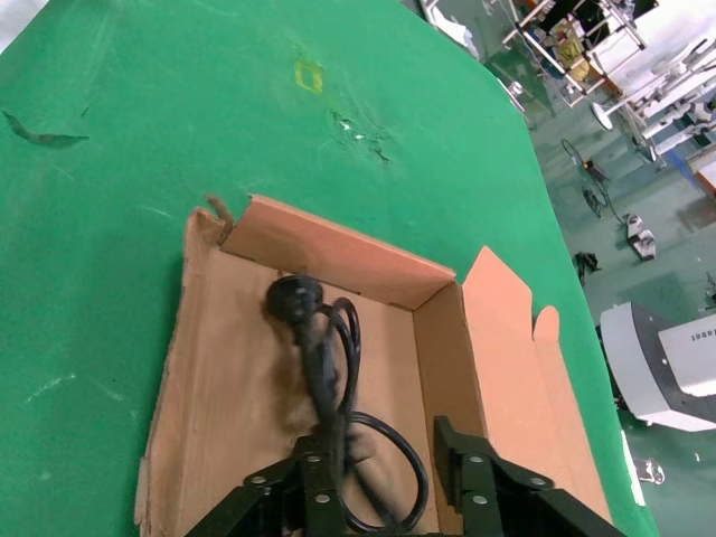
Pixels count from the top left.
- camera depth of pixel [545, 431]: 39.3 cm
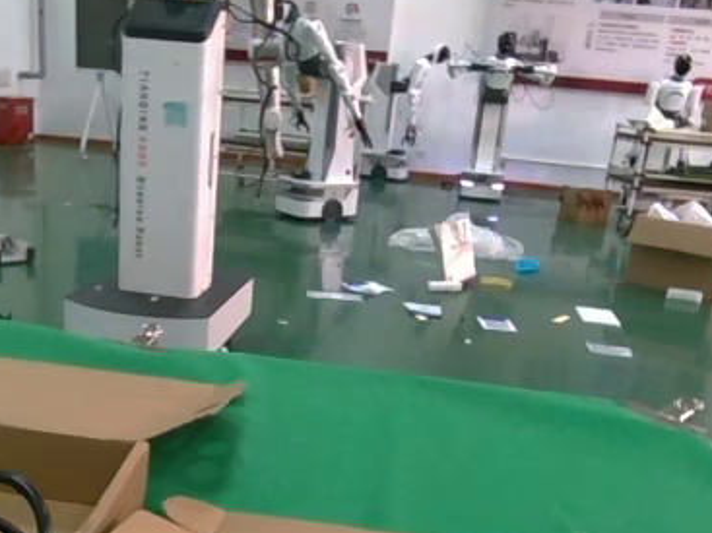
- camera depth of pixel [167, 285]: 262.7 cm
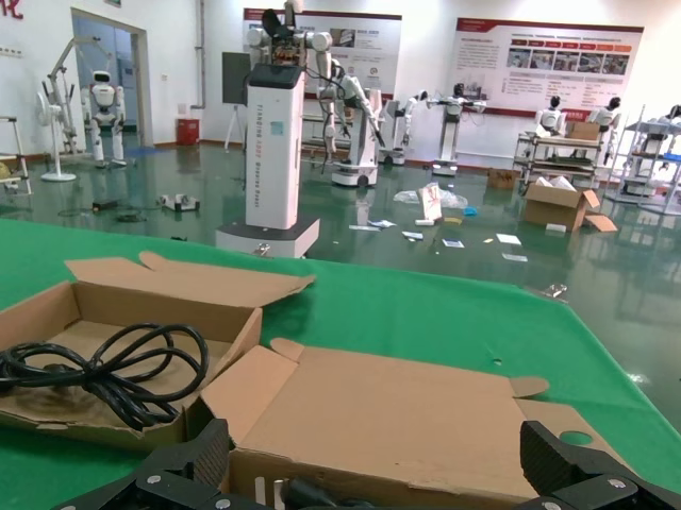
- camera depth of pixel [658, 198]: 566.0 cm
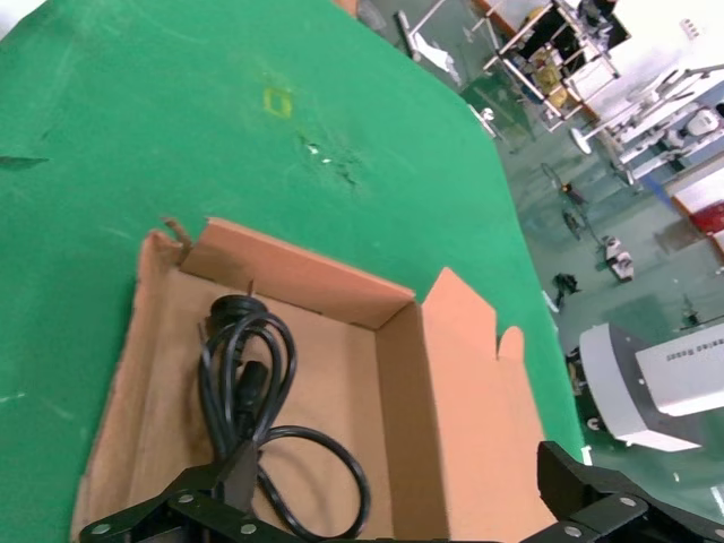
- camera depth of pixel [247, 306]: 27.8 cm
